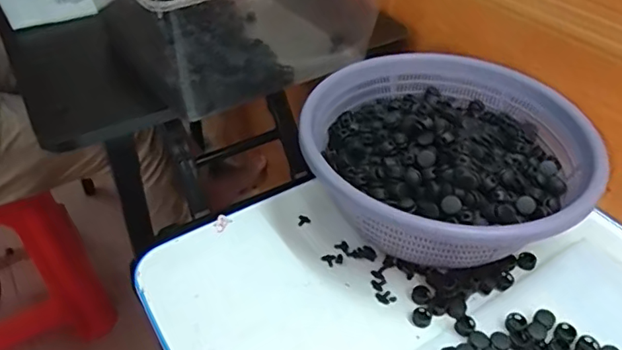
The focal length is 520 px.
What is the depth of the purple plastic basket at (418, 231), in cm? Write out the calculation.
Opposite edges: (302, 156), (608, 156)
Actual span ≈ 32.6 cm
Apparent span = 608 − 302 = 306 px
Distance = focal length × actual span / apparent span = 520 × 32.6 / 306 = 55.4 cm
